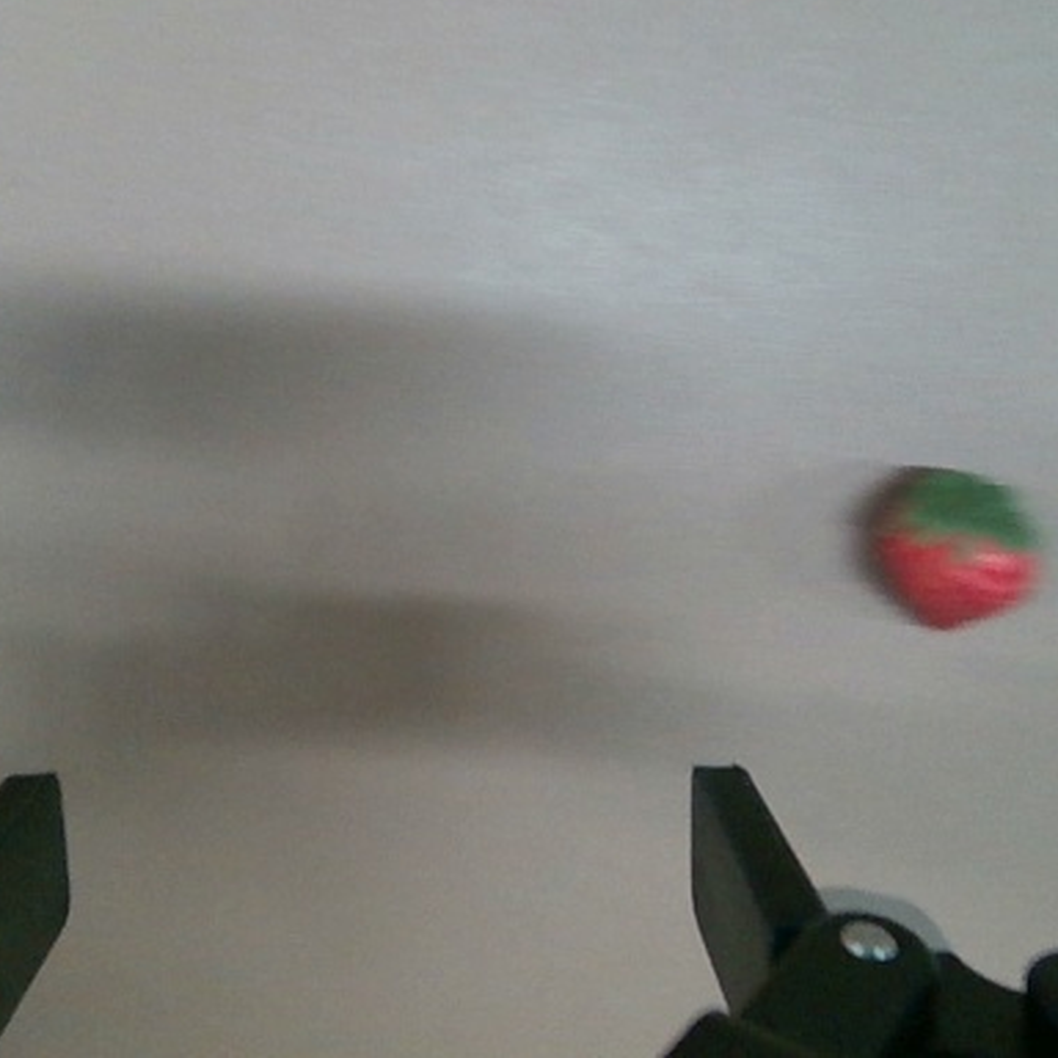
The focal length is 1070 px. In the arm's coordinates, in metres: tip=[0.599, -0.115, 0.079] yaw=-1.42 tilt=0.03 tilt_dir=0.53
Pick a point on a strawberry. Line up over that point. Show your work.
Strawberry: pixel (954, 546)
Spot straight below the gripper: (403, 632)
Error right in the picture ~ 0.118 m
Error up in the picture ~ 0.023 m
Picture right, in the arm's axes = (cos(yaw), sin(yaw)) = (cos(-1.42), sin(-1.42)) = (0.150, -0.989)
Picture up, in the arm's axes = (-sin(yaw), cos(yaw)) = (0.989, 0.150)
Move = error right * picture right + error up * picture up = 0.118 * (0.150, -0.989) + 0.023 * (0.989, 0.150) = (0.040, -0.113) m
Target = tip + move = (0.599, -0.115) + (0.040, -0.113) = (0.639, -0.228) m
Distance to move = sqrt(0.040**2 + (-0.113)**2) = 0.120 m
Already lined up (within 0.02 m)? 0.120 >= 0.02, so no
